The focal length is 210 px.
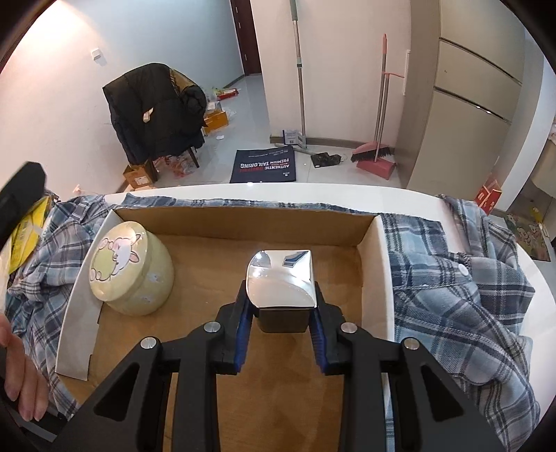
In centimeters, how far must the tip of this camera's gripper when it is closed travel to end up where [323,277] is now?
3.9

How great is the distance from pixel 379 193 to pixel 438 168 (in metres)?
1.05

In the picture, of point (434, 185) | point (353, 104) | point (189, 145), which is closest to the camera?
point (434, 185)

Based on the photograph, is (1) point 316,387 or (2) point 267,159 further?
(2) point 267,159

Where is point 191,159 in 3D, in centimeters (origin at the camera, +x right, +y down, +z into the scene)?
(-67.2, -57.1, 152.4)

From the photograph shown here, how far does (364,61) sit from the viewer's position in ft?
2.88

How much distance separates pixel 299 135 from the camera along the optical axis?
1.44 m

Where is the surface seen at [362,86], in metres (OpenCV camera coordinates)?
(0.531, -0.899, 1.015)

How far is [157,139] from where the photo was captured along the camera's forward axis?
42.12 inches

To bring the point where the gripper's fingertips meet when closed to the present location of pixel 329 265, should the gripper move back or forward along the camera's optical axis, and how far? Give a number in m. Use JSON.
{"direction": "forward", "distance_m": 0.025}

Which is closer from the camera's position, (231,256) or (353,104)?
(231,256)

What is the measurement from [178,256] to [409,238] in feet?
0.67

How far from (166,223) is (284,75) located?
137.2 centimetres

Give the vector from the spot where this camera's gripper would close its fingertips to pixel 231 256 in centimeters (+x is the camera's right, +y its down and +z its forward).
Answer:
(-3.7, -1.7, 3.9)

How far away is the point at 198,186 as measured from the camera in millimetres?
243

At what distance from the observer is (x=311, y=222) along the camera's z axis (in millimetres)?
143

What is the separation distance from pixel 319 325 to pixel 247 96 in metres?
3.04

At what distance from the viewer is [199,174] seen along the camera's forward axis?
4.845 ft

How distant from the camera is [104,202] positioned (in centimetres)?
23.4

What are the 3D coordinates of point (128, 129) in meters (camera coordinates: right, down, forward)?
(-0.927, -0.642, 0.983)

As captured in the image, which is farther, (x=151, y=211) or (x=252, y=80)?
(x=252, y=80)

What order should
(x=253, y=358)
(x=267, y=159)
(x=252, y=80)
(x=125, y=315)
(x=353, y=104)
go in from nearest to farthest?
(x=253, y=358)
(x=125, y=315)
(x=353, y=104)
(x=267, y=159)
(x=252, y=80)

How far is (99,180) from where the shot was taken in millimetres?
1272

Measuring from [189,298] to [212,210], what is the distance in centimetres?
7.2

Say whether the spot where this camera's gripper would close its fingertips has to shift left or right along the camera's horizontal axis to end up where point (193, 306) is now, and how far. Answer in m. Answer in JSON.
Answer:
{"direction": "left", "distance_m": 0.066}

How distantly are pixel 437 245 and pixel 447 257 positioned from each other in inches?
0.59

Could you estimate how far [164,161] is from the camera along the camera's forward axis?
5.354 feet
